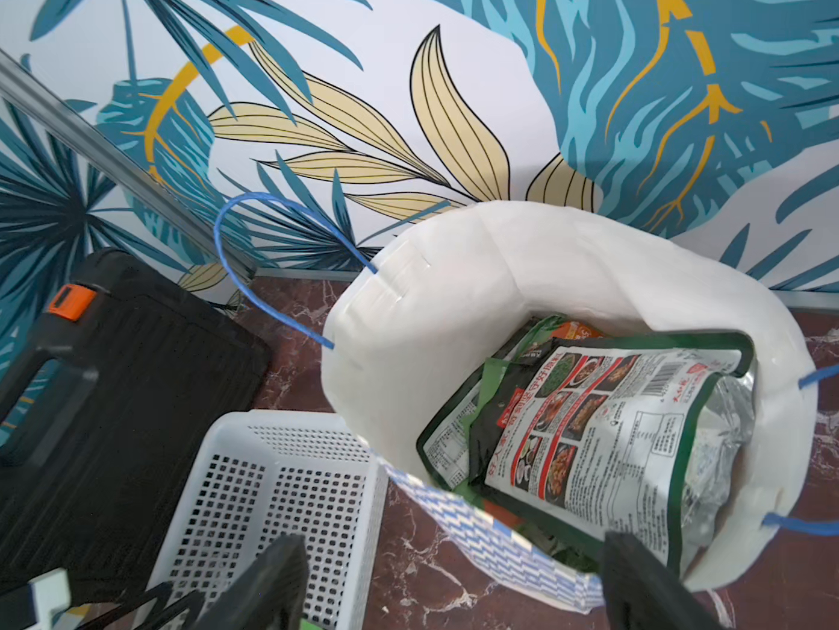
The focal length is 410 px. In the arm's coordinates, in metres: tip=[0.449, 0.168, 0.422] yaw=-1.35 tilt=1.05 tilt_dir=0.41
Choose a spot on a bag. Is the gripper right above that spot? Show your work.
Bag: at (499, 263)
Spot straight below the gripper: (543, 577)
Gap right in the image ≈ -0.023 m
Gap up in the image ≈ 0.256 m
Image right, in the arm's axes = (cos(yaw), sin(yaw)) = (cos(-1.35), sin(-1.35)) = (0.219, -0.976)
Image up, in the arm's axes = (-sin(yaw), cos(yaw)) = (0.976, 0.219)
Move = gap right × image right + gap up × image up = -0.023 × (0.219, -0.976) + 0.256 × (0.976, 0.219) = (0.245, 0.079) m
Goal = tip + move = (0.449, 0.168) + (0.245, 0.079) = (0.694, 0.247) m
Length of the move = √(0.245² + 0.079²) = 0.257 m
Lined up (within 0.02 m)? 0.257 ≥ 0.02, so no
